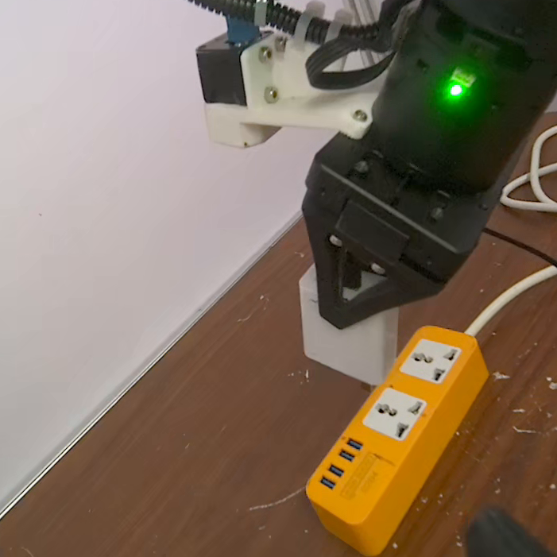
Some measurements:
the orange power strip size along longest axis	6.3 in
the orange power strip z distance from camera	13.3 in
